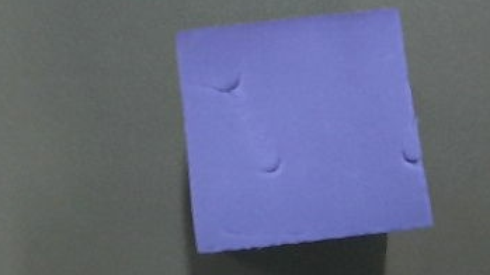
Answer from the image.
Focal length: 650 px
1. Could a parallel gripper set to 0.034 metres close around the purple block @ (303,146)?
Nope.
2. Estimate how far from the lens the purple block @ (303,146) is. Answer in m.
0.161
